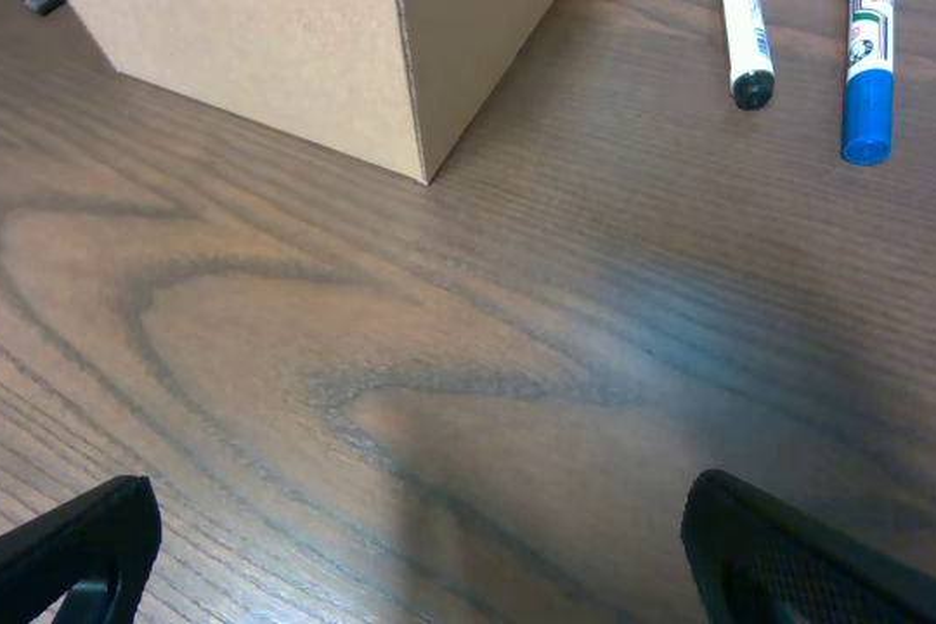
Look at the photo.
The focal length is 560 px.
Query: Current distance from fingertips to the blue marker located at column 867, row 101?
Result: 24.6 centimetres.
Query: Determine the left-right offset of the box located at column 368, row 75 from the fingertips.
Result: Left: 1.7 centimetres.
Query: In camera terms, does the TCP go up or down to point at the box?
Result: Up.
